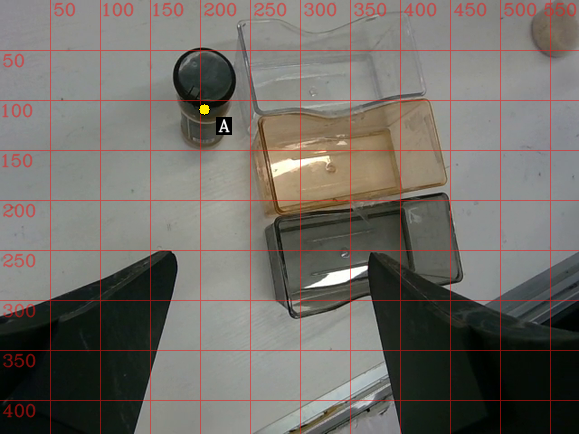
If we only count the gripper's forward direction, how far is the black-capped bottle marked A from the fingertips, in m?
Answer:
~0.125 m
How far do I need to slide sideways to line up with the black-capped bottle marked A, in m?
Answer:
Left 0.047 m
